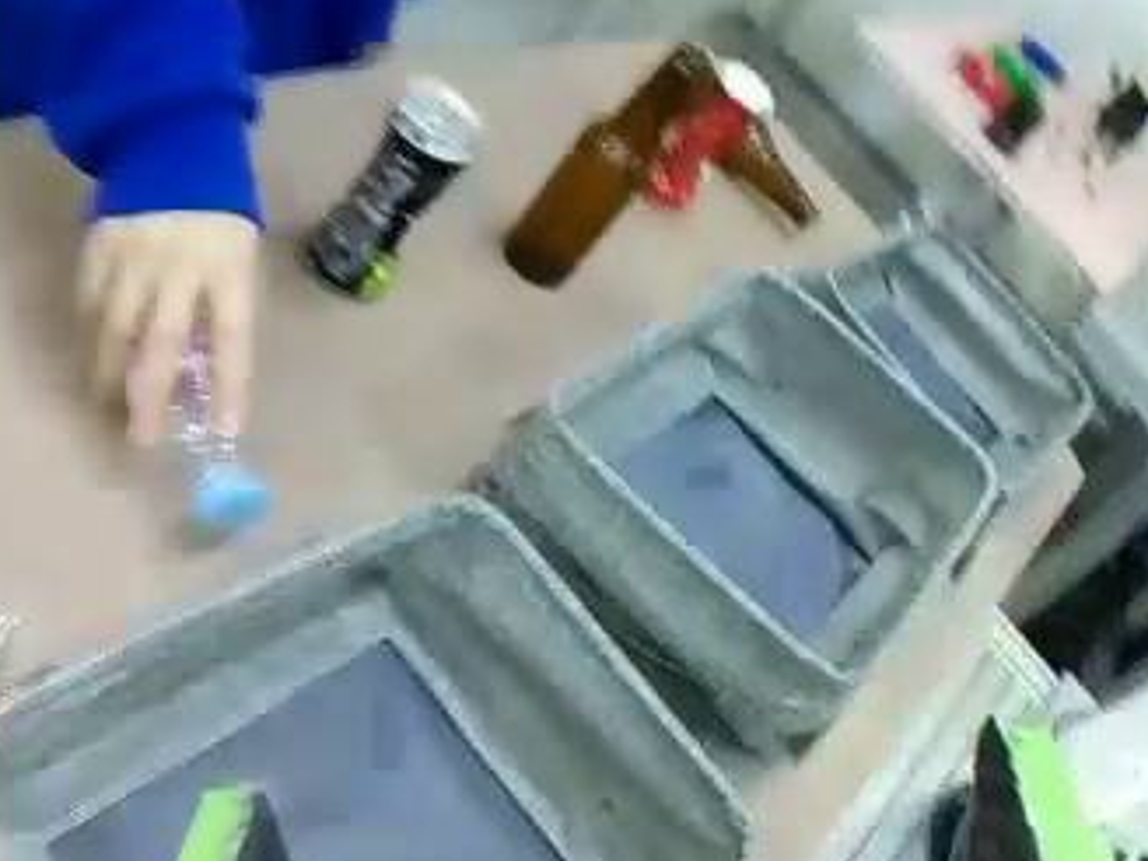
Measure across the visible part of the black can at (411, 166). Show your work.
Real span ≈ 13.2 cm
Edges: (332, 286), (458, 97)
Apparent span = √((458 − 332)² + (286 − 97)²) = 227 px
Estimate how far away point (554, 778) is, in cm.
58.7
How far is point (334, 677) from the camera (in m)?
0.569
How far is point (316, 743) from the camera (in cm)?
54.2
